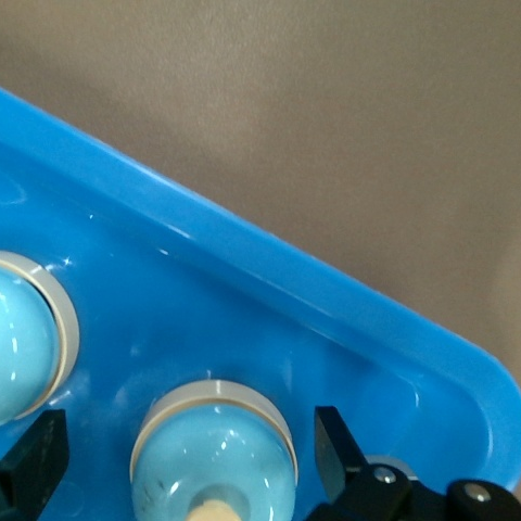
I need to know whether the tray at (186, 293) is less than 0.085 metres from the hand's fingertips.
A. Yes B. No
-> A
